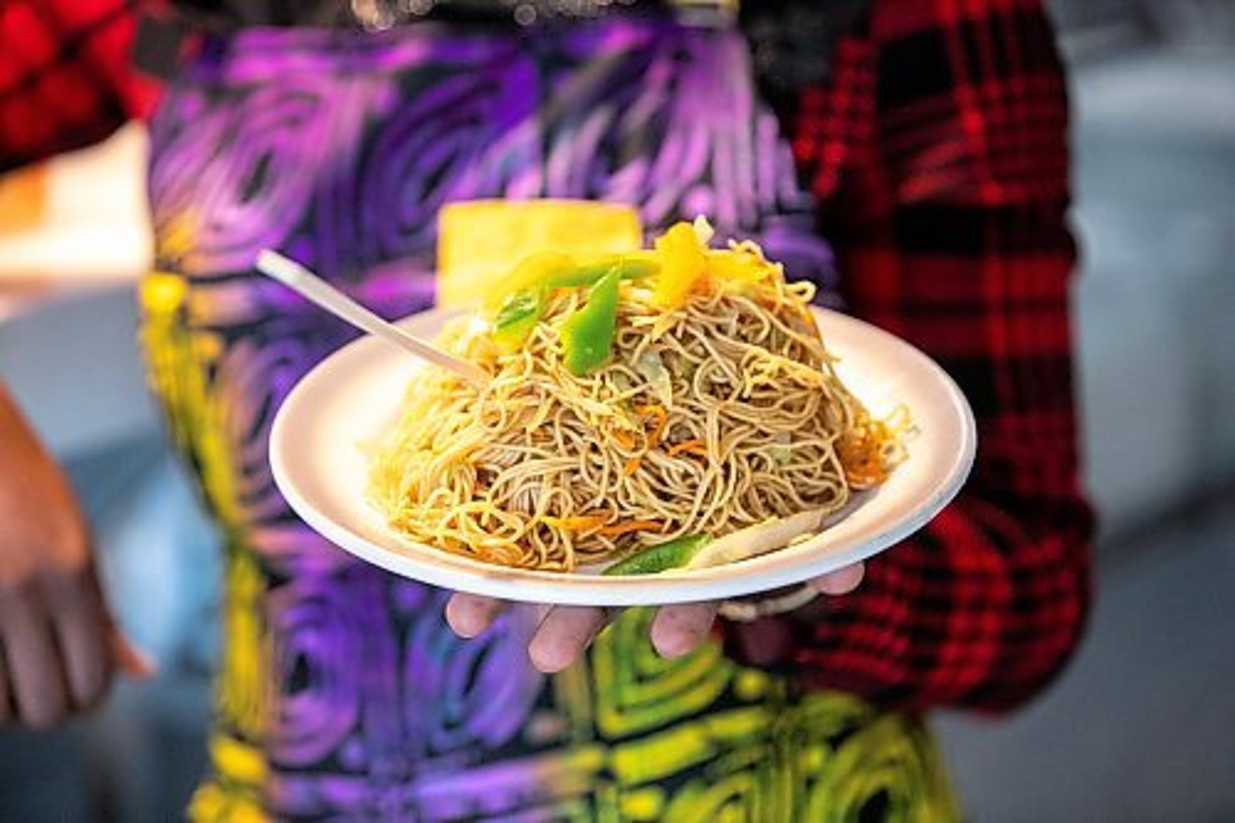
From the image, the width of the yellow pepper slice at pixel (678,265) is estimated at 1.7 cm.
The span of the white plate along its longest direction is 24.7 cm.
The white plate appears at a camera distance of 96.6 cm.
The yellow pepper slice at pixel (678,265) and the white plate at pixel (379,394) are 12.7 cm apart.
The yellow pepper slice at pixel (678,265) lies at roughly 93.6 cm from the camera.
